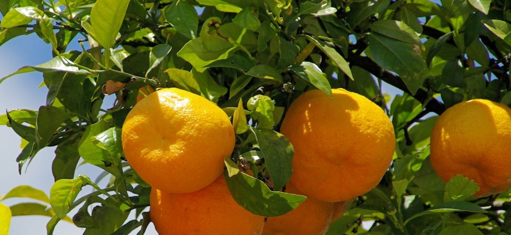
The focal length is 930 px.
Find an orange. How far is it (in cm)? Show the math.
Position in the image: (338, 143)
Opposite edges: (312, 90), (362, 194)
Apparent size = sqrt((362 - 312)**2 + (194 - 90)**2) = 115 px
Real size ~ 7.8 cm
Depth = focal length * real size / apparent size = 930 * 7.8 / 115 = 63.1 cm
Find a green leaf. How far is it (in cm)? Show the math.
Position in the image: (260, 196)
Opposite edges: (223, 176), (295, 207)
Apparent size = sqrt((295 - 223)**2 + (207 - 176)**2) = 78 px
Real size ~ 4.9 cm
Depth = focal length * real size / apparent size = 930 * 4.9 / 78 = 58.4 cm
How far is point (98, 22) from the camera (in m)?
0.610
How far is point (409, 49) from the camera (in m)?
0.693
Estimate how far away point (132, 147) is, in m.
0.588
